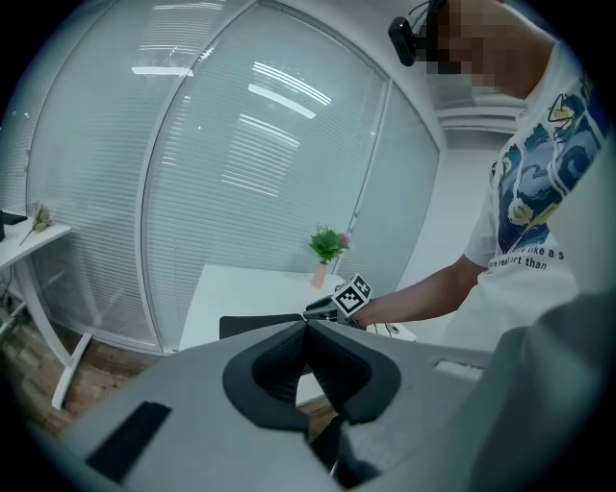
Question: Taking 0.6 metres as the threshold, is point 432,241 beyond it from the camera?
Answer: Yes

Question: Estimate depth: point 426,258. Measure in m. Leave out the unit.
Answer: 1.422

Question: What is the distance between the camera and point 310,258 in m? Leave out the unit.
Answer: 0.874

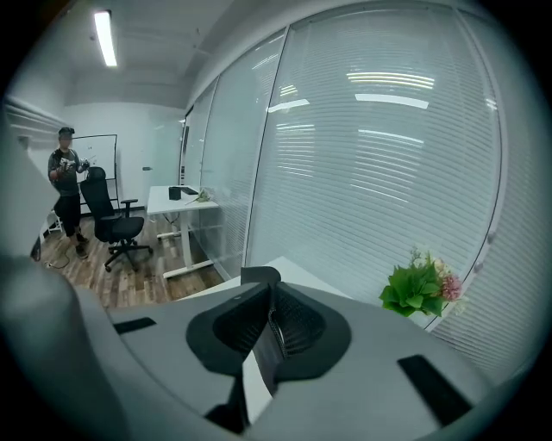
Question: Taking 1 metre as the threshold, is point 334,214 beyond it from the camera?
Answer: No

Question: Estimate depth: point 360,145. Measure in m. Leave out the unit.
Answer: 0.412

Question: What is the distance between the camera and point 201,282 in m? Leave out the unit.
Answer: 1.221

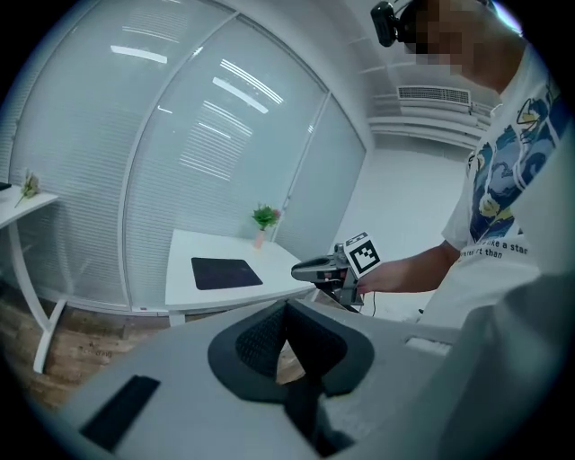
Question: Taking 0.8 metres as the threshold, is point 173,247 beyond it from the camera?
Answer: No

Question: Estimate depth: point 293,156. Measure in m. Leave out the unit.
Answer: 1.084

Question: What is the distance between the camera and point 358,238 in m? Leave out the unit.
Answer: 0.267

